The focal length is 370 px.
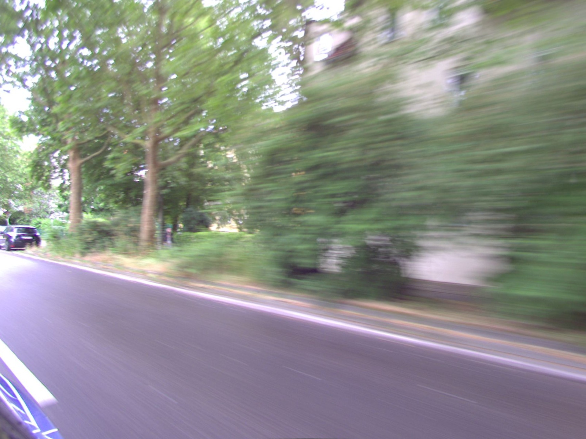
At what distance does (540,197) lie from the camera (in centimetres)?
378

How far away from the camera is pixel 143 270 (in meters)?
11.0

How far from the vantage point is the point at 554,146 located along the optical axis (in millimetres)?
3560

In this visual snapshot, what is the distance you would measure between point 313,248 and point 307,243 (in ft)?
1.41

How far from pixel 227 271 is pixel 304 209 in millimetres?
4454

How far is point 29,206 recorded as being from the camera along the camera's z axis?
1888 inches

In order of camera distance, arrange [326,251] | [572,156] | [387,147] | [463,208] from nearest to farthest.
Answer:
[572,156], [463,208], [387,147], [326,251]

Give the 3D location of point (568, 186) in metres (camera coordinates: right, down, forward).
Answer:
(2.81, -0.33, 3.59)

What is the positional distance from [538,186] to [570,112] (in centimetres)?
77

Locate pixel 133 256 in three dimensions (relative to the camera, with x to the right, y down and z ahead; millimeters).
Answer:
(-5743, 1314, 13523)

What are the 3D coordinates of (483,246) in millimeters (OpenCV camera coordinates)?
(2204, 299, 4117)

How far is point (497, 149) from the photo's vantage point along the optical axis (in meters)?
4.27

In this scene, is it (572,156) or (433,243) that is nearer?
(572,156)

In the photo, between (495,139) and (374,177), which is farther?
(374,177)

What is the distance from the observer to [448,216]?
4445 millimetres

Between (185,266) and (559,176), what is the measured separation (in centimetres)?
797

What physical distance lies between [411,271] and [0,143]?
2140 inches

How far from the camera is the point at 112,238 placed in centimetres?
1469

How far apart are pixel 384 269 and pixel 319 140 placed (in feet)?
7.30

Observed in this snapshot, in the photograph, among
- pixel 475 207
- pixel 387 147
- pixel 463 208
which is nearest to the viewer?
pixel 475 207

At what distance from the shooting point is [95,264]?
13.1 m

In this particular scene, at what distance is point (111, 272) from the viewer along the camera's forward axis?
11441 millimetres
